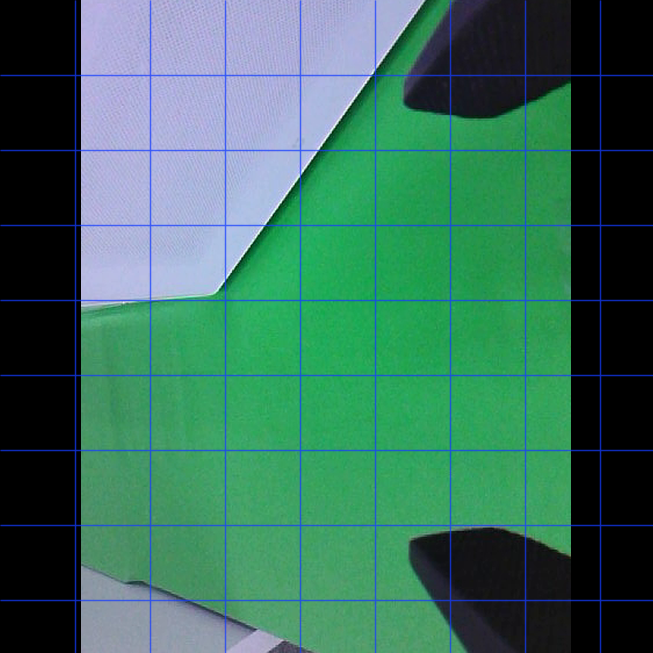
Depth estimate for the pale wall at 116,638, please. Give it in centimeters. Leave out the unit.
60.1

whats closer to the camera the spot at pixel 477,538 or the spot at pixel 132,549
spot at pixel 477,538

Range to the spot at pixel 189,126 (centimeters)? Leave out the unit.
35.5

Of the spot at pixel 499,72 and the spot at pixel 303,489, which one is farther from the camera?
spot at pixel 303,489

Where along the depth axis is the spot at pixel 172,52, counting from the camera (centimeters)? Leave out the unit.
30.6

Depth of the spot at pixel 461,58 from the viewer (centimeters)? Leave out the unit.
10.0

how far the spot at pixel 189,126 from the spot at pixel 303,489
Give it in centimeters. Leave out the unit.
31.8

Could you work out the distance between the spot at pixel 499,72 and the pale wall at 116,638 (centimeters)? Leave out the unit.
66.9

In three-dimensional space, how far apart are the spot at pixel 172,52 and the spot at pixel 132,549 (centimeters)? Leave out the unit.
60.6

